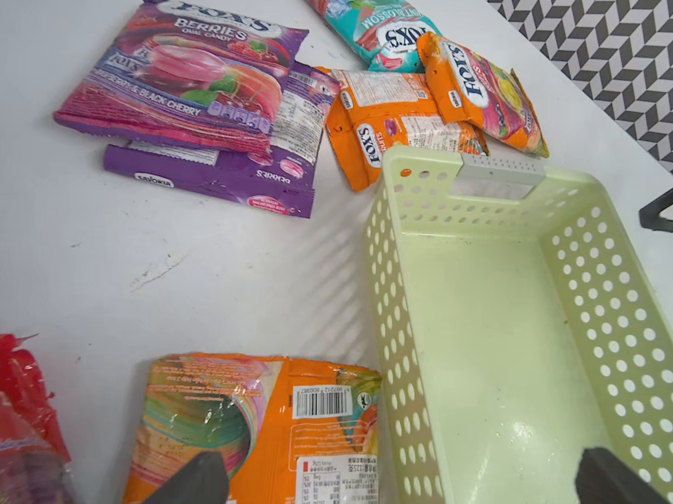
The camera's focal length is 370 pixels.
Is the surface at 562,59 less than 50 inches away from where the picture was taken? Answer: Yes
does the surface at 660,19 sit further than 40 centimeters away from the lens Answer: Yes
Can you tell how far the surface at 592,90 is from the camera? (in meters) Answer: 0.593 meters
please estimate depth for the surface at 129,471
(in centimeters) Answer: 21.4 centimeters
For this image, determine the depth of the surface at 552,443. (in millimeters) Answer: 277 millimeters
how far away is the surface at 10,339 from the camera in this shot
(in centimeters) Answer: 20.0 centimeters
